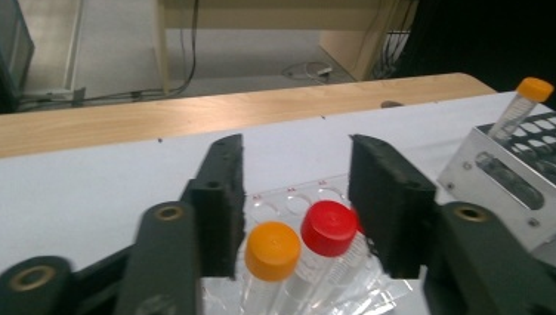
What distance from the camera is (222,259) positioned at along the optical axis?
84 mm

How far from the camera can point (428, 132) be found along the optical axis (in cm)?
42.4

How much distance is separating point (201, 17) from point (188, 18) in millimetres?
58

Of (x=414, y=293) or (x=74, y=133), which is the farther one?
(x=74, y=133)

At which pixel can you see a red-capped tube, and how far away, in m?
(331,228), 0.124 m

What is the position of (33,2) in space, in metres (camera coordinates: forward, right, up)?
(2.173, -1.727, 1.097)

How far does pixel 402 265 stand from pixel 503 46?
4.530ft

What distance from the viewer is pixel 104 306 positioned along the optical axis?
60mm

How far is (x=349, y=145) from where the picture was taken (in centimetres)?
37.6

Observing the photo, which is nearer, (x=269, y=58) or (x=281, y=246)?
(x=281, y=246)

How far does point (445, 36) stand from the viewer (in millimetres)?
1377

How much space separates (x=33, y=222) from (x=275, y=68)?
73.72 inches

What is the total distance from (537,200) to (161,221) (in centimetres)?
31.3

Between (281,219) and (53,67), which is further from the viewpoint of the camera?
(53,67)

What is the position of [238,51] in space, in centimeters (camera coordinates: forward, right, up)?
(211.3, -26.1, 70.5)

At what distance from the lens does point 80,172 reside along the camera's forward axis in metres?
0.281

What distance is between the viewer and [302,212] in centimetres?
20.1

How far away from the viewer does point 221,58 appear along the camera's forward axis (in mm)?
1988

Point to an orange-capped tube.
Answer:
(272, 255)
